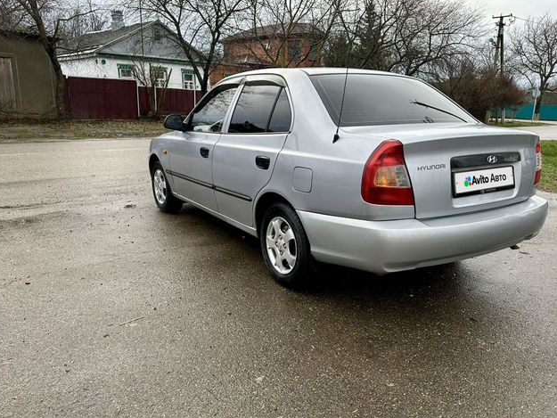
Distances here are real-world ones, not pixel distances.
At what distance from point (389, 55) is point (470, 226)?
99.9 feet

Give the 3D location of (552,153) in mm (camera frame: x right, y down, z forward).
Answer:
(7842, -1579, 13019)

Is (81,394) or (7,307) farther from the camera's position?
(7,307)

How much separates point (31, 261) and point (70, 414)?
7.69 feet

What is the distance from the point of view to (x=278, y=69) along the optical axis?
12.6ft

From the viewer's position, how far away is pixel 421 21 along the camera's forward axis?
97.4 ft

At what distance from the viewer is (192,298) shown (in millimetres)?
3357

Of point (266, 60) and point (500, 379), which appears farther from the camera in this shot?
point (266, 60)

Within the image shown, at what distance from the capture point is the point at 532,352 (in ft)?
8.57

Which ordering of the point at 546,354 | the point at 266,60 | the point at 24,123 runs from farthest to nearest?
1. the point at 266,60
2. the point at 24,123
3. the point at 546,354

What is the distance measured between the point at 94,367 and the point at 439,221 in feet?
7.04

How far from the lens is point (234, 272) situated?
3.86 meters

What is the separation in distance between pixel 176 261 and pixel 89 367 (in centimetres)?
166

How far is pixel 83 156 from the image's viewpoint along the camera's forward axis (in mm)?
11207

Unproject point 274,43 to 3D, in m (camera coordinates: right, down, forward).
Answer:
(-0.19, -9.78, 27.66)

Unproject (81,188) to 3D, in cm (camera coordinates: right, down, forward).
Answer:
(-302, -31, 724)

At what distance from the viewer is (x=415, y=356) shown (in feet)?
8.44

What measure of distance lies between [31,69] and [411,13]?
21720 millimetres

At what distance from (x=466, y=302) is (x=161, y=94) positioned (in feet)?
84.4

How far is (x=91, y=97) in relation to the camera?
2378 cm

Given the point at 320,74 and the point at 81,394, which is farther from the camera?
the point at 320,74

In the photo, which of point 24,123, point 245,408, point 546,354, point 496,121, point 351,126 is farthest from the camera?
point 496,121

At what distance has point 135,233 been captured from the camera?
4908mm
